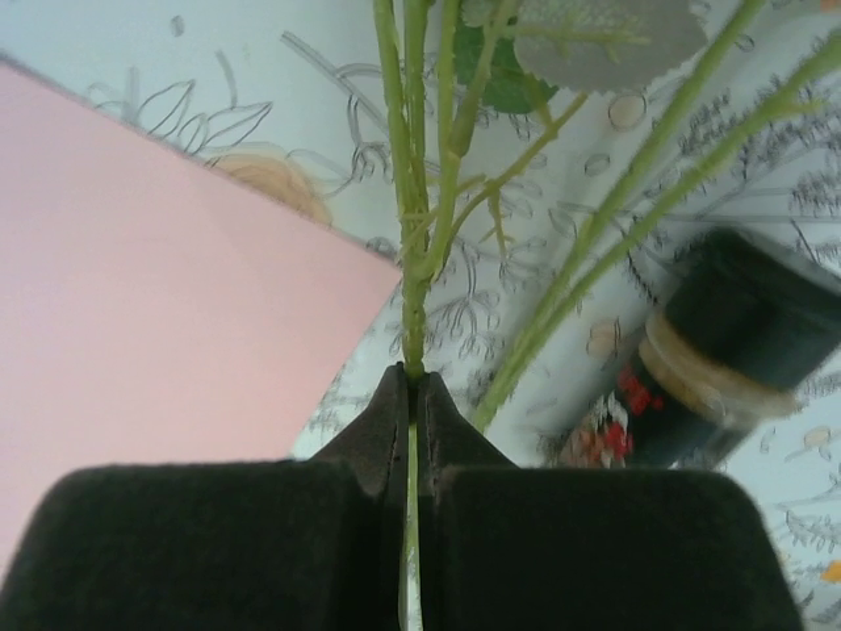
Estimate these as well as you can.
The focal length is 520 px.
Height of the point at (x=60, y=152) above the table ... 0.000 m
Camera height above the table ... 0.128 m
